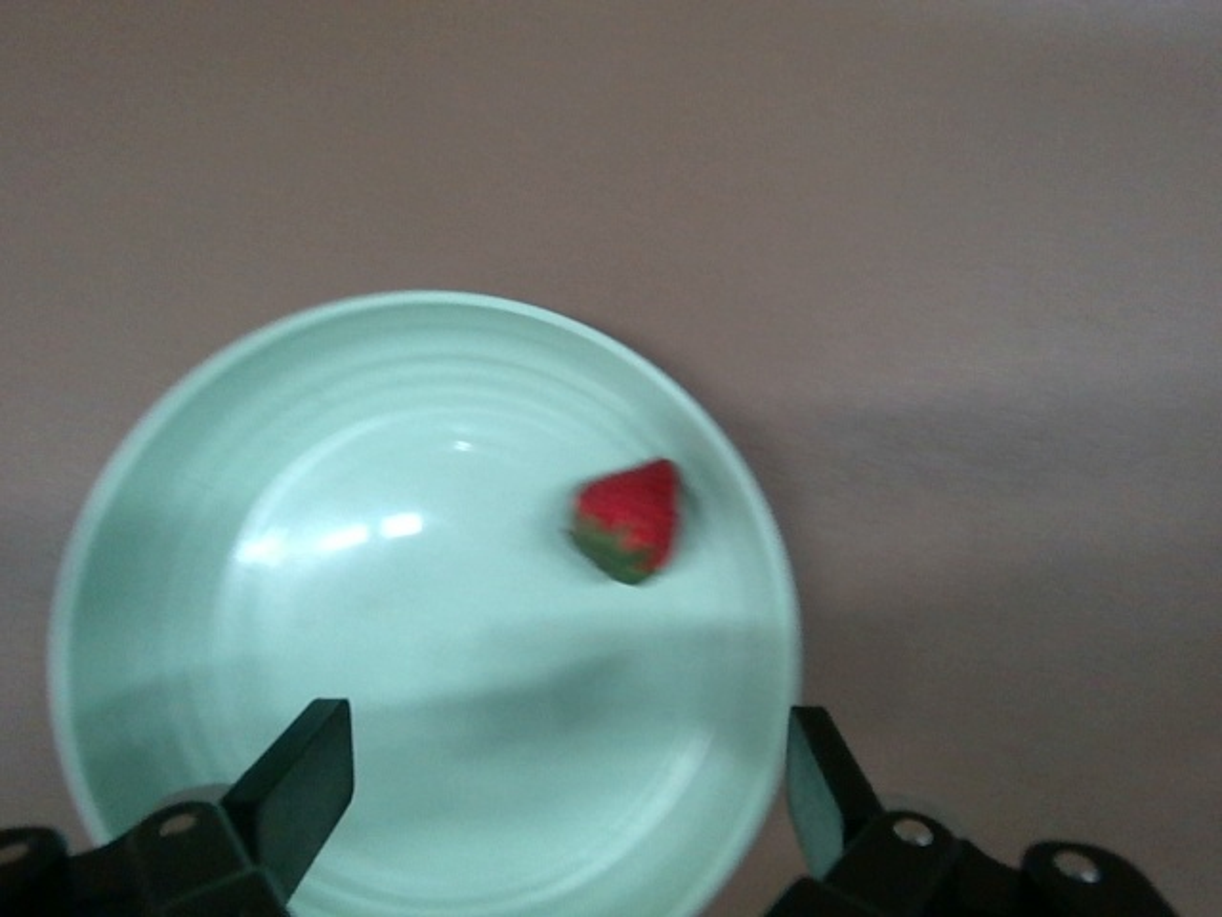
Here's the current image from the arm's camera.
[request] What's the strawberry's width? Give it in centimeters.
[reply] It measures about 2.8 centimetres.
